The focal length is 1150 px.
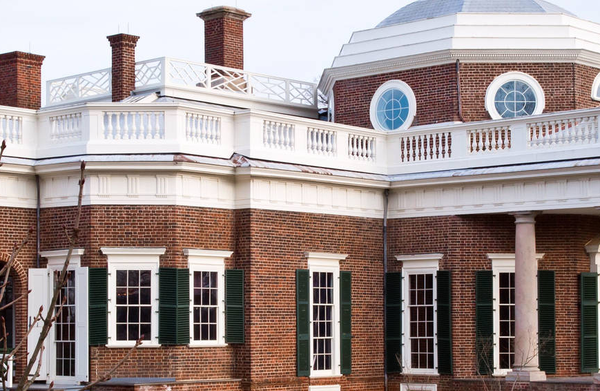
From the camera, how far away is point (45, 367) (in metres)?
22.0

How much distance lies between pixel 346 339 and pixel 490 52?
769 cm

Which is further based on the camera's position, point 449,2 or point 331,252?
point 449,2

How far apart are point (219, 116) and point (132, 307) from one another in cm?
430

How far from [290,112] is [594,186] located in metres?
9.39

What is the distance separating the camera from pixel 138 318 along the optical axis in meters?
21.9

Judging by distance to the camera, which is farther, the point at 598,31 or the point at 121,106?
the point at 598,31

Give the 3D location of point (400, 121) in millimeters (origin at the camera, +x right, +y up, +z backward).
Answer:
(2403, 1772, -27824)

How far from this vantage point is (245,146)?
921 inches

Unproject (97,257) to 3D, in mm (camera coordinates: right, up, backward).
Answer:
(-3850, -1178, -21925)

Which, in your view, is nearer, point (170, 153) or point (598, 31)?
point (170, 153)

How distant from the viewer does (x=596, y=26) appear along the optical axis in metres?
28.4

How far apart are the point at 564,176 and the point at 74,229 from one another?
2071 centimetres

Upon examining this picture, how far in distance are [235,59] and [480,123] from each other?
7.11 metres

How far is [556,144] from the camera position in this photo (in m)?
24.0

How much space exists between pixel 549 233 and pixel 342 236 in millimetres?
4541

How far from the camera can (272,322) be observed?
2304 centimetres

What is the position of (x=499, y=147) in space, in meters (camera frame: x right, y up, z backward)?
(4.27, 1.02, -24.79)

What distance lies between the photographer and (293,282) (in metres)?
23.5

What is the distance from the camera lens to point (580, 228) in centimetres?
2546

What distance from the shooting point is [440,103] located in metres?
27.3
